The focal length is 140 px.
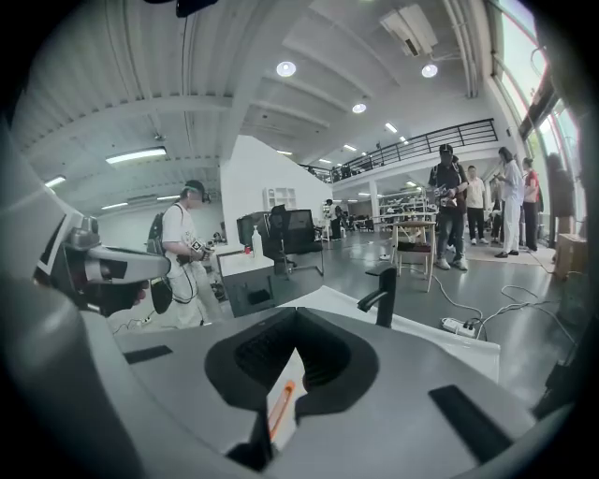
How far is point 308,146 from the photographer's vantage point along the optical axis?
23.794ft

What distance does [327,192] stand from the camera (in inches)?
197.96

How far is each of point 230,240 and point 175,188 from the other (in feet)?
11.113

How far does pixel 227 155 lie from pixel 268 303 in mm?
2864

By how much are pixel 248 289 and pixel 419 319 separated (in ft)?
5.007

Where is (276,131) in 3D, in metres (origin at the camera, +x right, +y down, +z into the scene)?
(-1.155, -5.145, 5.925)

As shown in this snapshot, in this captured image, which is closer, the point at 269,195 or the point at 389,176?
the point at 269,195

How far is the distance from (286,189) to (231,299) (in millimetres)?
3657

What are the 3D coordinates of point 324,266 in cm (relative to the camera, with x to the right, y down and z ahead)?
(40.0, 48.5, 232.5)

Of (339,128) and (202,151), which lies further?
(339,128)

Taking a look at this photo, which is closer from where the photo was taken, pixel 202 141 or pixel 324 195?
pixel 202 141

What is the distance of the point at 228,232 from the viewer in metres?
2.870

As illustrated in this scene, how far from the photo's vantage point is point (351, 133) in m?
5.262

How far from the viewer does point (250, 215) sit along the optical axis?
2.556 meters

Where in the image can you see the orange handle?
(278, 403)

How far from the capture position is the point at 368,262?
85.74 inches

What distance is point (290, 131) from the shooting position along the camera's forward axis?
20.153ft

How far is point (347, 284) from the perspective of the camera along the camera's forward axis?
155.7cm
